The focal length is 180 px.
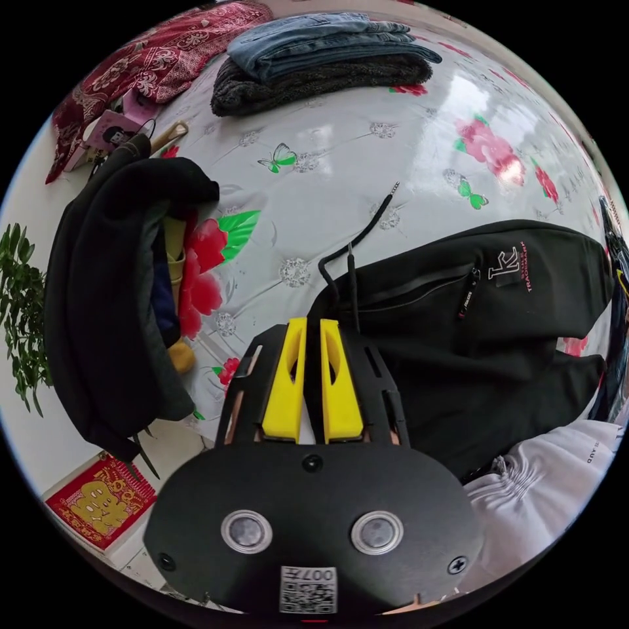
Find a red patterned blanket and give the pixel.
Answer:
(163,52)

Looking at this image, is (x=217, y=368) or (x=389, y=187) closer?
(x=389, y=187)

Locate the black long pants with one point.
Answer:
(485,341)

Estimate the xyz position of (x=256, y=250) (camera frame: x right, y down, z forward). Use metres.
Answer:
(-0.097, -0.109, 0.264)

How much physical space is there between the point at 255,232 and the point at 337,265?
0.462 feet

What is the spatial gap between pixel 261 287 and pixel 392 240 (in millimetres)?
206

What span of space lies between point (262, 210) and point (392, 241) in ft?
0.669

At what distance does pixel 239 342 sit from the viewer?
293mm

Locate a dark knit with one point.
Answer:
[321,83]

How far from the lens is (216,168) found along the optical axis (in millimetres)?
251

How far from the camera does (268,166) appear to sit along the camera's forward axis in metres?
0.239

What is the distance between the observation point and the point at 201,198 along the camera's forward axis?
228mm

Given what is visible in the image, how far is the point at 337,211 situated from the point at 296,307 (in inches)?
6.00

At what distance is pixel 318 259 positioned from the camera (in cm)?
25.2

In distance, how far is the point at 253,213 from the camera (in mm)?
255

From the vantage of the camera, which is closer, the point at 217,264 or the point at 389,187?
the point at 389,187

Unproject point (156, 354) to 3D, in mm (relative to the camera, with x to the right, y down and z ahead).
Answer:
(-232, 49, 199)

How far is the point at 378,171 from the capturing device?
8.52 inches

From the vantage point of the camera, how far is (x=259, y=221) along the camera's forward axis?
0.256 meters

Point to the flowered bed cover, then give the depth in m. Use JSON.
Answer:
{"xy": [367, 163], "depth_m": 0.217}
